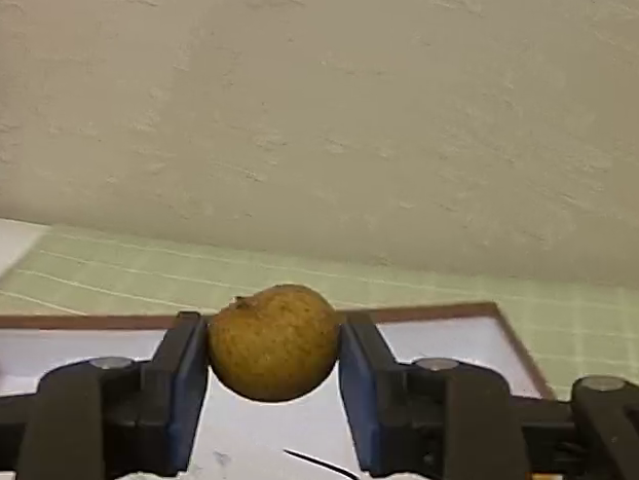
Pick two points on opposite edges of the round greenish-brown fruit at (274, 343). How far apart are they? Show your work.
True span ≈ 2.3 cm
Opposite edges: (274, 286), (274, 403)
Apparent span = 403 - 286 = 117 px
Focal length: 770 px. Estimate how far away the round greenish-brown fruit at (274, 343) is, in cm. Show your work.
Distance = focal length * true span / apparent span = 770 * 2.3 / 117 = 15.1 cm
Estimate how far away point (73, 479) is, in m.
0.07
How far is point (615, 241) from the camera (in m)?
0.58
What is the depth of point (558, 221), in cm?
58.8
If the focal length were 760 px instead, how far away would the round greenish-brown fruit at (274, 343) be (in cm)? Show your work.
Distance = focal length * true span / apparent span = 760 * 2.3 / 117 = 14.9 cm
